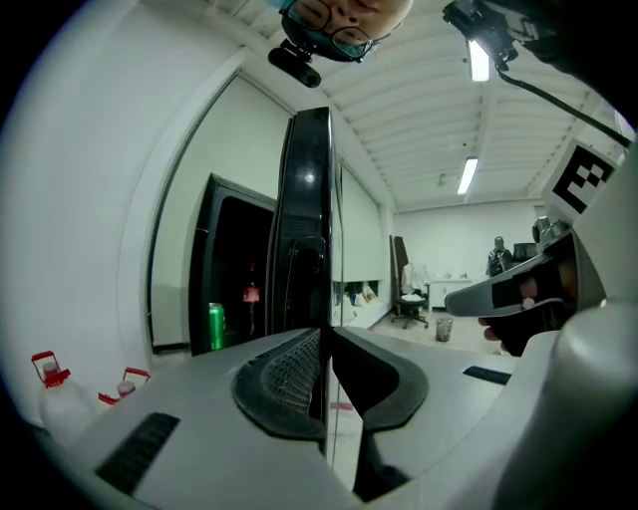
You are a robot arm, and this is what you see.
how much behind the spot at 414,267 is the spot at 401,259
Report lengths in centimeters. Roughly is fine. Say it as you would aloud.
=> forty-three centimetres
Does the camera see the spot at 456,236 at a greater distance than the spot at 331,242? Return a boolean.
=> true
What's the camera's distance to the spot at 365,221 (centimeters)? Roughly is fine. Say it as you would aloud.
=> two hundred seventy-six centimetres
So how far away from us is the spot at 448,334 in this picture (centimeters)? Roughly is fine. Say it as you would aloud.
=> one hundred fifty-nine centimetres
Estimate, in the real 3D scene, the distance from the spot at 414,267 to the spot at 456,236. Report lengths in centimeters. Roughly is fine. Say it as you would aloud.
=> one hundred seventy-seven centimetres
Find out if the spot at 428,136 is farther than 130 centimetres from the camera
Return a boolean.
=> true
